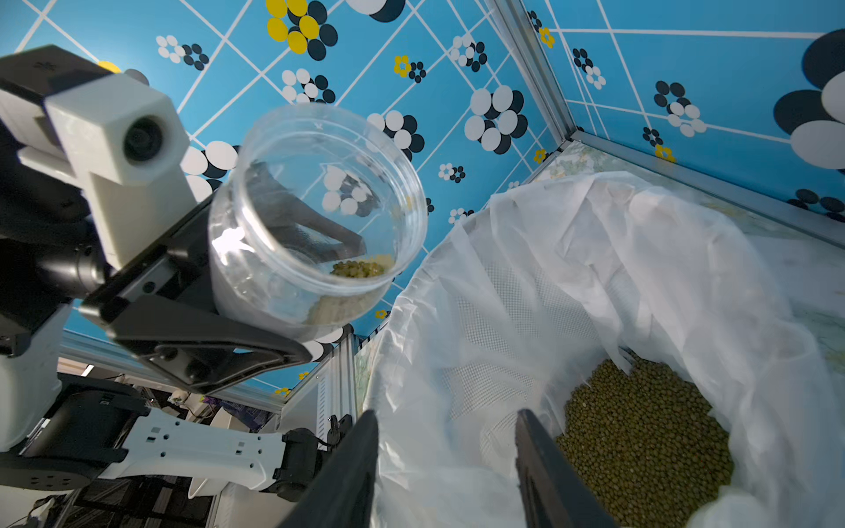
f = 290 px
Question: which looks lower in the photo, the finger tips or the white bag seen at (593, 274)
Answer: the finger tips

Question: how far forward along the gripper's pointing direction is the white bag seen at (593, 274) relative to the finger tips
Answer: 15.0 cm

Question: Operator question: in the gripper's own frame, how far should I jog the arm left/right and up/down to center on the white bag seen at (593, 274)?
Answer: 12.5 cm to the right, then 3.2 cm down

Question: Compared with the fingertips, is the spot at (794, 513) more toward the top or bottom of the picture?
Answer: bottom

